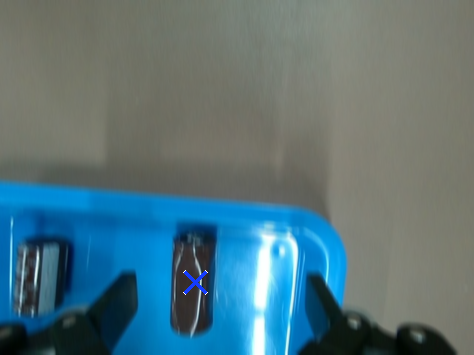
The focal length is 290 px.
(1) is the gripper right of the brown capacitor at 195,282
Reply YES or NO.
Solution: YES
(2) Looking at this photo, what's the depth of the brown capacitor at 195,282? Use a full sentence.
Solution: The distance between the lens and the brown capacitor at 195,282 is 0.183 m.
